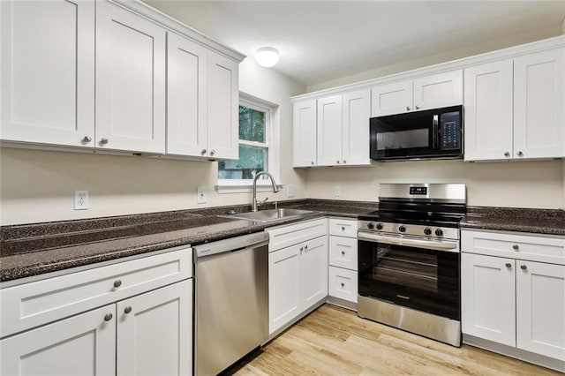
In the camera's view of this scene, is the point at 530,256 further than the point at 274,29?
No

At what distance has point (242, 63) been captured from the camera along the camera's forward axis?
2758 mm

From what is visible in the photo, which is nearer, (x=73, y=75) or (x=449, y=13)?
(x=73, y=75)

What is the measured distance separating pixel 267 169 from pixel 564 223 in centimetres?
261

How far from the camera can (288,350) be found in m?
2.07

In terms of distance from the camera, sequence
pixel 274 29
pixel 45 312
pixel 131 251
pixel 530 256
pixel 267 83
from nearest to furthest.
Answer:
1. pixel 45 312
2. pixel 131 251
3. pixel 530 256
4. pixel 274 29
5. pixel 267 83

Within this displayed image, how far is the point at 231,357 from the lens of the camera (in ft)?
5.77

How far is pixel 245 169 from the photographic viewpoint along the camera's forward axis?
2.97 metres

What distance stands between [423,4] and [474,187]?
1625mm

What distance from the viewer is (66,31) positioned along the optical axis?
4.46 feet

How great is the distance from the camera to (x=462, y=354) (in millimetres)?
2035

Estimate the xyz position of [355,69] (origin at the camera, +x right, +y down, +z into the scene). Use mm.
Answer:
(830, -1353, 3207)

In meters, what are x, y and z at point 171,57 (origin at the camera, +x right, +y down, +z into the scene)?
(-0.72, -0.84, 1.82)

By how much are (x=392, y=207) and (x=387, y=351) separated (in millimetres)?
1415

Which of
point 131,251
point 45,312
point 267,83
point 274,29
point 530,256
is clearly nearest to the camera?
point 45,312

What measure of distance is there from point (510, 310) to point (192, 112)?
2.61 m

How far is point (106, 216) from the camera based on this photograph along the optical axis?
1757 millimetres

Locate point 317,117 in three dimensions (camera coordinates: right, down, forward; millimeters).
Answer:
(401, -807, 3236)

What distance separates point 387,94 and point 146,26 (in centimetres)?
214

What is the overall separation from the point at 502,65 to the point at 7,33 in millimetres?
3092

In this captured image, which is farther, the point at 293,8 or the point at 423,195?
the point at 423,195

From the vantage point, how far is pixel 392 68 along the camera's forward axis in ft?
10.2

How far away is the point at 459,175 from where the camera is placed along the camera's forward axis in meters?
2.68
